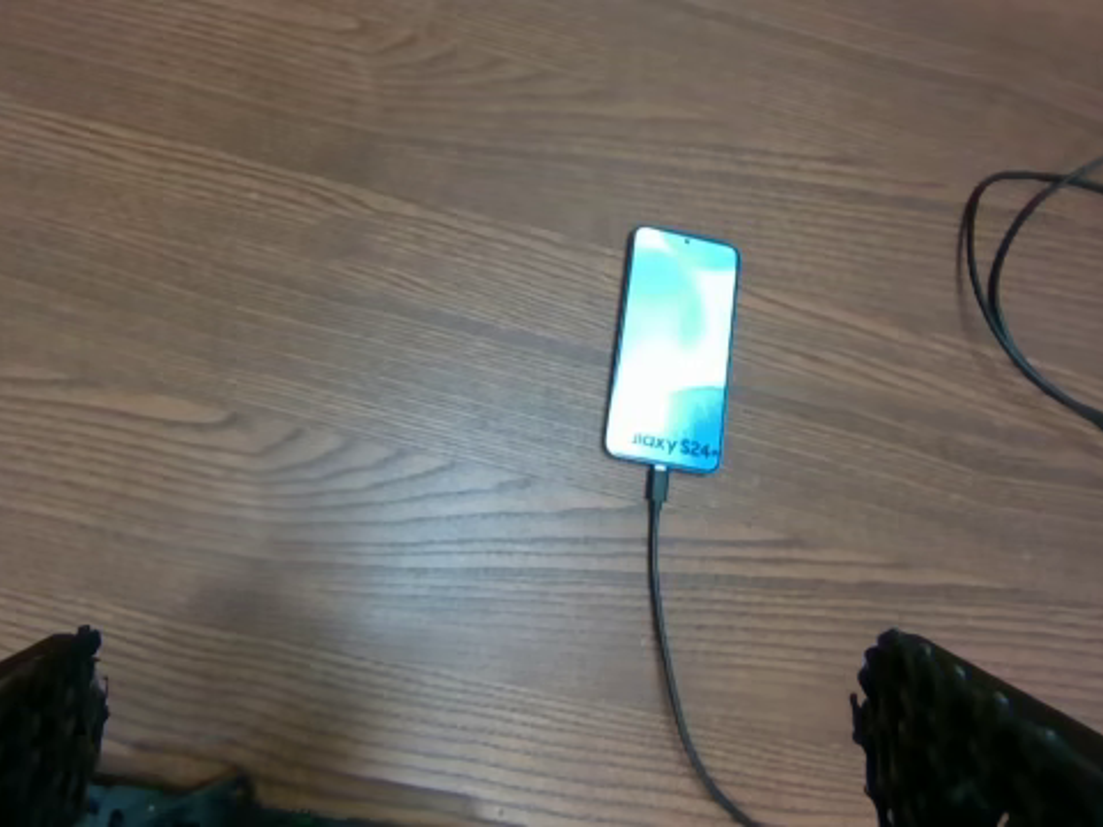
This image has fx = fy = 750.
Prompt: For my lab report, what is the width of the phone in cm? Just the number.
Response: 7

Prompt: How far into the scene is the phone, counting from the camera in cm? Just the number.
Response: 49

Prompt: Work out how long the phone is. I need it in cm. Just the number.
Response: 15

